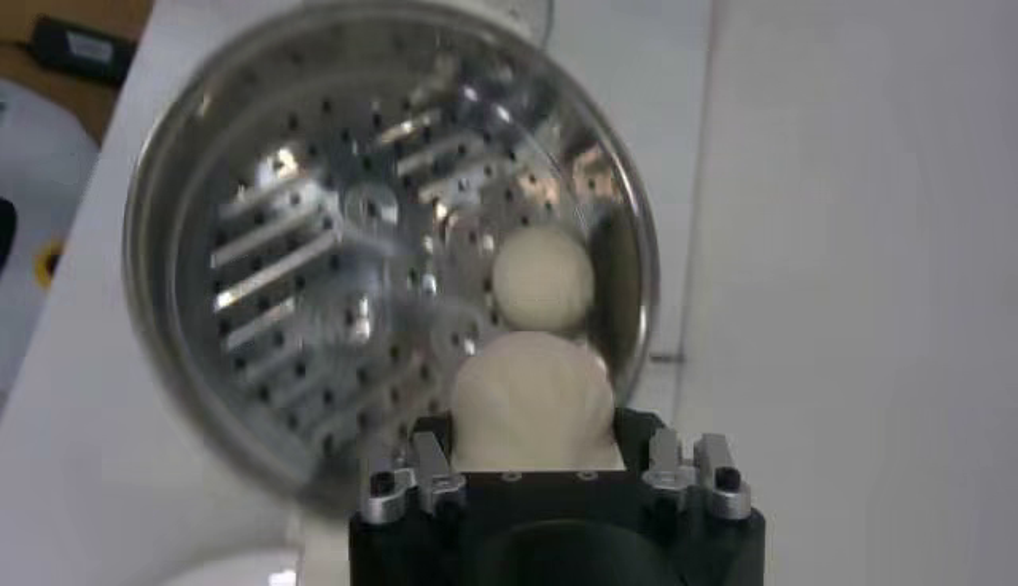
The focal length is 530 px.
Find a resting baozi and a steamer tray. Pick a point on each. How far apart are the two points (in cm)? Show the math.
Resting baozi: pixel (544, 277), depth ≈ 35.8 cm
Steamer tray: pixel (320, 271), depth ≈ 33.3 cm
Gap in the image plane ≈ 14.3 cm
Depth gap = 35.8 - 33.3 = 2.5 cm
Straight-line distance = sqrt(gap in the image plane^2 + depth gap^2) = sqrt(14.3^2 + 2.5^2) = 14.5 cm
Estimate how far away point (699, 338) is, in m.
0.59
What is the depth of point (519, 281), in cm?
36.0
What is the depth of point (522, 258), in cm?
36.2
